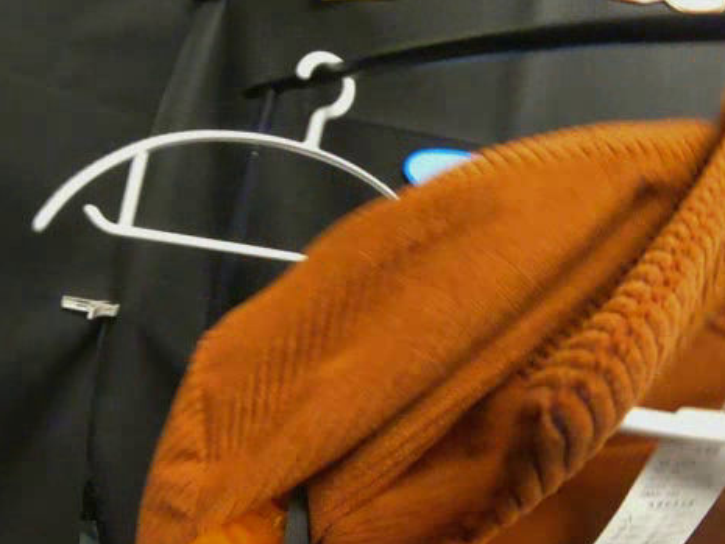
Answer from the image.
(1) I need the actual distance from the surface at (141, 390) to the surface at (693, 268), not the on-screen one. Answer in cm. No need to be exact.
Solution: 98
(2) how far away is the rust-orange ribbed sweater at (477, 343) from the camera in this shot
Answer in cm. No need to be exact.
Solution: 9
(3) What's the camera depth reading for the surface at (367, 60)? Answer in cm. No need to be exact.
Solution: 34
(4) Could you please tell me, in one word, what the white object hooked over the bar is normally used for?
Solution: Hanging
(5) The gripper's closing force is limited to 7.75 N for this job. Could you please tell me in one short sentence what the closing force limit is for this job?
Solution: The closing force limit is 7.75 N.
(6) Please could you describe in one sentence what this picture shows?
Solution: A rust-orange ribbed garment is in the foreground, with an empty white hanger hooked on a black bar in front of a dark backdrop.
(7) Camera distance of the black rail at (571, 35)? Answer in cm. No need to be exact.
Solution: 21
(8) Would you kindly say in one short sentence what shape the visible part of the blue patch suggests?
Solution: The blue patch looks like part of an oval.
